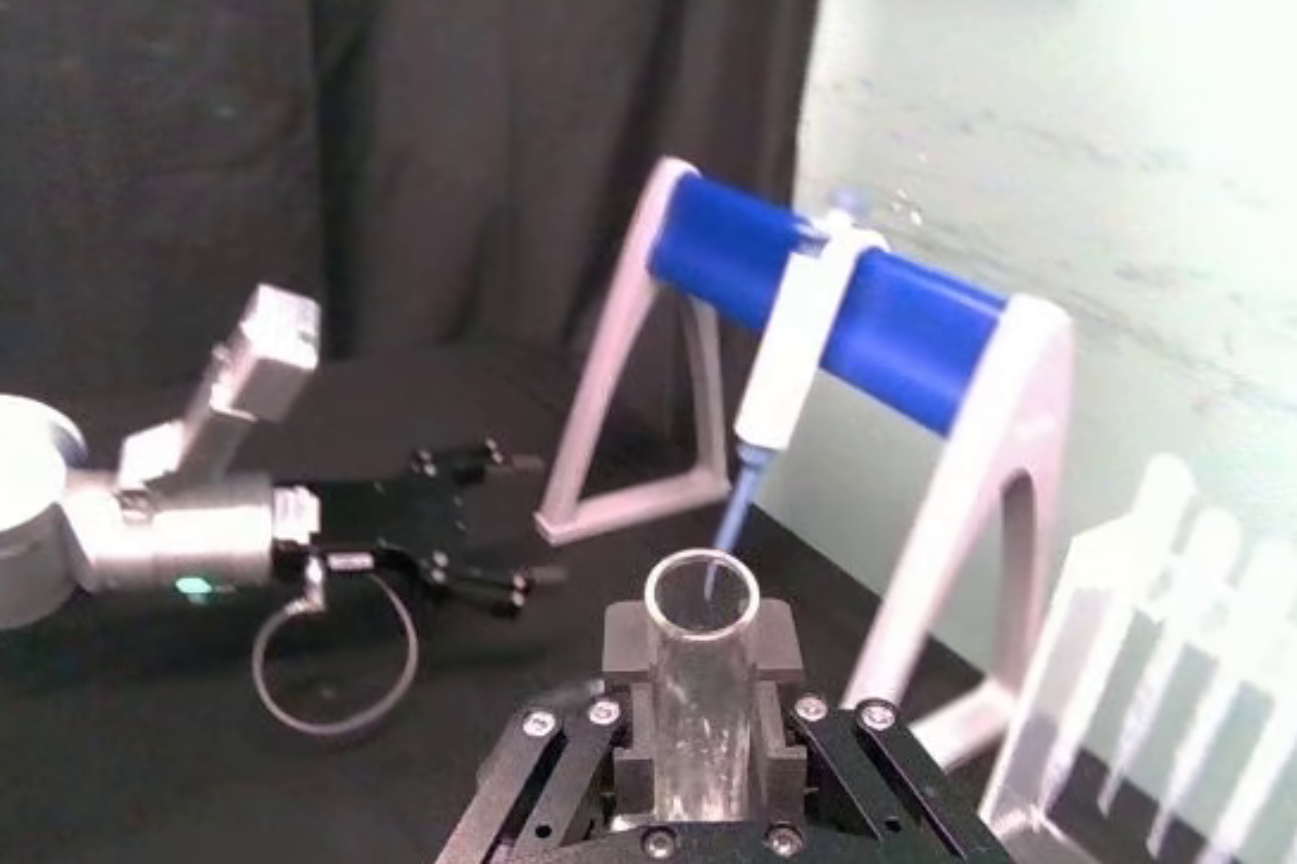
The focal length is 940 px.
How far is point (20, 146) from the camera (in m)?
0.710
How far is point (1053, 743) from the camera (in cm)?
45.1
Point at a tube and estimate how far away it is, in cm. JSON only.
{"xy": [700, 593], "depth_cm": 14.6}
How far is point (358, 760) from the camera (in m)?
0.484
